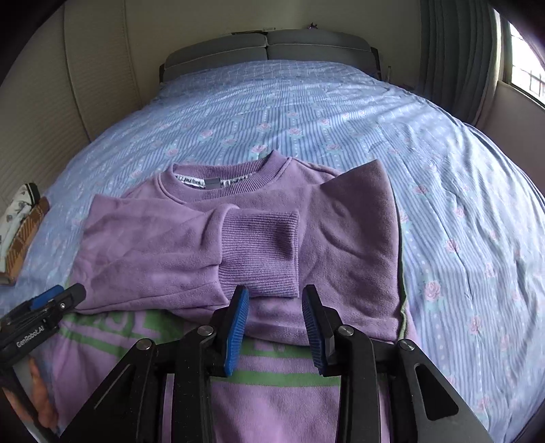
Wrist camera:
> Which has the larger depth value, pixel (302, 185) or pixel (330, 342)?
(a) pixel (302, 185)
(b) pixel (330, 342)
(a)
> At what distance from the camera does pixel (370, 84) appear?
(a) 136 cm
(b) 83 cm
(b)
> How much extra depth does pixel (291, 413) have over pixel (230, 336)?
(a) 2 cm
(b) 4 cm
(a)
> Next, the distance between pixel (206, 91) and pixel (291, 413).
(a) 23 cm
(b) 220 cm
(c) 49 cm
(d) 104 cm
(d)
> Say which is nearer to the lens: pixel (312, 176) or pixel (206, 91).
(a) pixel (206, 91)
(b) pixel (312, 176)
(b)
